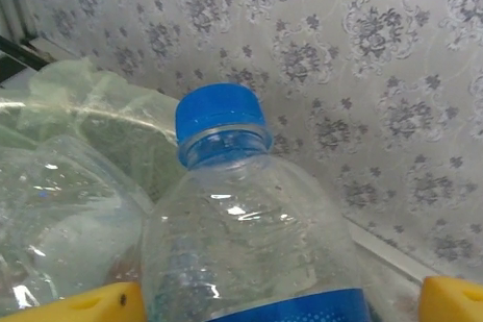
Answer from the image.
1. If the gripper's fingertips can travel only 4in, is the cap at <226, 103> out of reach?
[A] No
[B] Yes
A
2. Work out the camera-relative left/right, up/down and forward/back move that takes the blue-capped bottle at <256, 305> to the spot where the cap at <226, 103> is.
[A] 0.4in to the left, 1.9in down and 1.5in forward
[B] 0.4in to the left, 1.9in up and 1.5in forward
B
